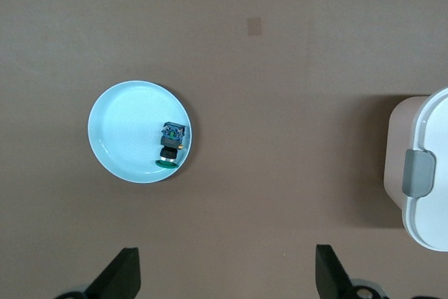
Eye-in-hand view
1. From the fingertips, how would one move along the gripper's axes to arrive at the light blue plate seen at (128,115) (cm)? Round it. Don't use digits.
Left: twenty-one centimetres / up: seven centimetres / forward: thirty-eight centimetres.
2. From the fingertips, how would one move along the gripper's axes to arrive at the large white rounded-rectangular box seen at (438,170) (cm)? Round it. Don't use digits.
Right: twenty-six centimetres / up: zero centimetres / forward: twenty-three centimetres.
